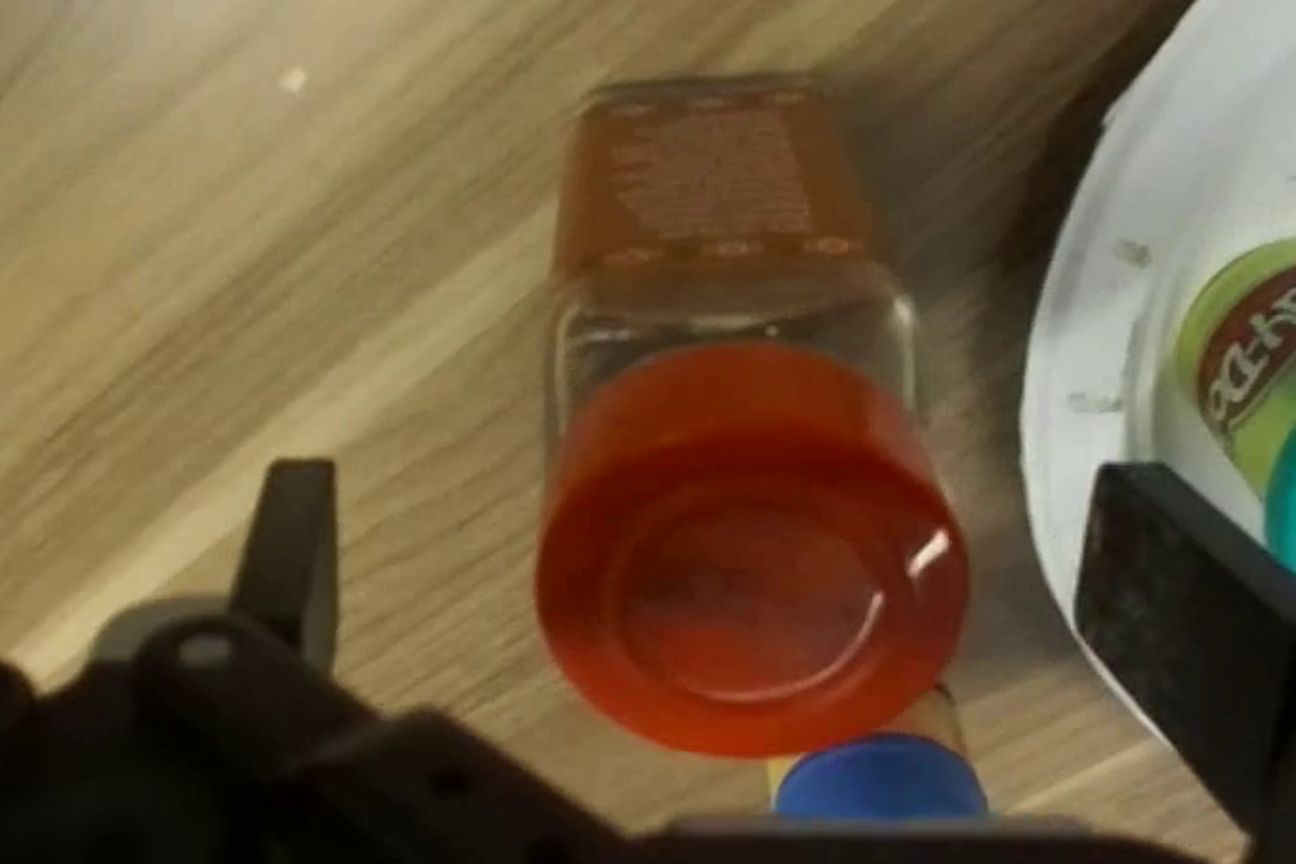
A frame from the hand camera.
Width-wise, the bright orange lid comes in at 1.6 inches.
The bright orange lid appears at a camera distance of 5.4 inches.
